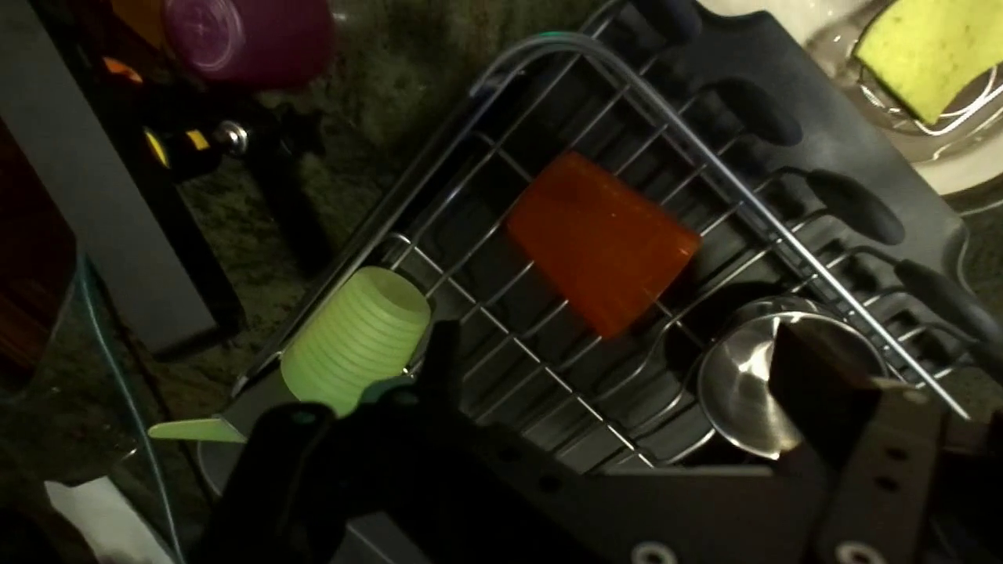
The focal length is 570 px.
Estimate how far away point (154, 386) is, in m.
0.59
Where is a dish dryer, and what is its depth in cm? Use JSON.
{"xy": [479, 275], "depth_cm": 39.9}
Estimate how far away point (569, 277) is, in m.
0.30
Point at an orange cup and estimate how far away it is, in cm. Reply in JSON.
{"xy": [603, 243], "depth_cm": 29.3}
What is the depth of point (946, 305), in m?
0.25
